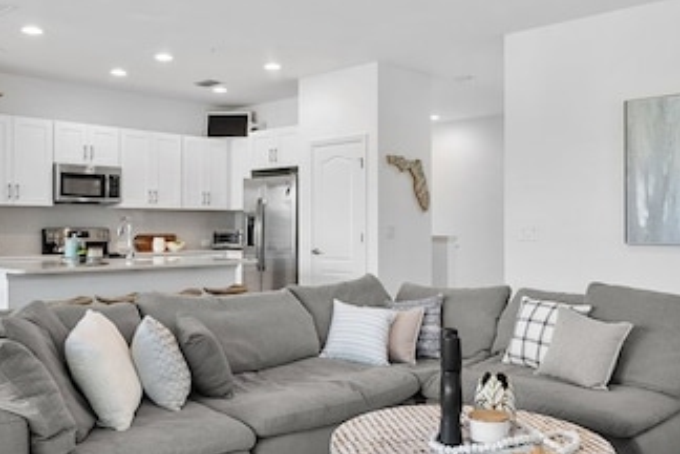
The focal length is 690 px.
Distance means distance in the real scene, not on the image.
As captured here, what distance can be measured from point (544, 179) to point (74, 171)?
4.66m

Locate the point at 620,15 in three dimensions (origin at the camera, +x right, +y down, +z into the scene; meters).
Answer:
(2.01, -1.51, 4.99)

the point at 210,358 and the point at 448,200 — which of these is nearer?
the point at 210,358

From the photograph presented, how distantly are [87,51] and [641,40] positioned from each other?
4577 mm

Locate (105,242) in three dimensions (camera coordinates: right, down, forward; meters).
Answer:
(-2.64, 0.18, 7.68)

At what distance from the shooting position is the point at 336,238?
6.88 metres

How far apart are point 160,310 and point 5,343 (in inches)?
45.9

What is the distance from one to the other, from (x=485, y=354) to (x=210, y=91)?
511 cm

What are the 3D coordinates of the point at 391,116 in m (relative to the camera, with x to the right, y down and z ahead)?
(0.49, -1.06, 6.67)

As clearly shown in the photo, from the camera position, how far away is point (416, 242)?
23.0ft

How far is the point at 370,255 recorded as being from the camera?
659 centimetres

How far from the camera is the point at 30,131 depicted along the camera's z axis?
22.2 ft

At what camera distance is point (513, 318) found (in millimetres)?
4007

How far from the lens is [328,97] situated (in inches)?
274

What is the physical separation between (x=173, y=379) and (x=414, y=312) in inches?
63.7

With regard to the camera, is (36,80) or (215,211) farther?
(215,211)

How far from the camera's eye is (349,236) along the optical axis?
676 cm

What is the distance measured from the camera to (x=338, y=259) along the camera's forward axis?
22.5ft

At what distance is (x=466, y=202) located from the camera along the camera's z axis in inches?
396

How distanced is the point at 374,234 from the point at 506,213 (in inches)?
55.7

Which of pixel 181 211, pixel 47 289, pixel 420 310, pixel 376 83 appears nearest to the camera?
pixel 420 310

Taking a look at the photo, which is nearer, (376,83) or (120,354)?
(120,354)

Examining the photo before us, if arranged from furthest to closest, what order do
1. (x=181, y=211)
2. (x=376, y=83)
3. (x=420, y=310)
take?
1. (x=181, y=211)
2. (x=376, y=83)
3. (x=420, y=310)
